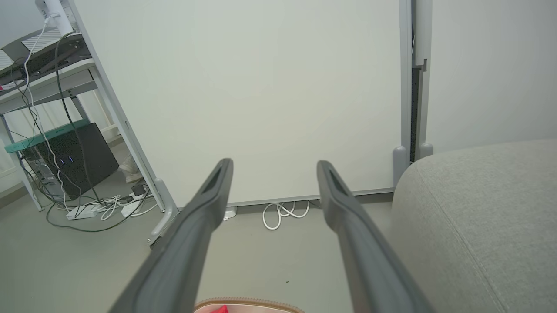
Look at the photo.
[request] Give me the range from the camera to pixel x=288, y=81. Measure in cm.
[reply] 65.7
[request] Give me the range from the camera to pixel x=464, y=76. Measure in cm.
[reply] 57.2
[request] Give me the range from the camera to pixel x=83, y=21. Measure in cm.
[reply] 66.7
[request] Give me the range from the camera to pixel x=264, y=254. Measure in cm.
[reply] 72.9
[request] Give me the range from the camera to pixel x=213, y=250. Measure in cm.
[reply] 79.7
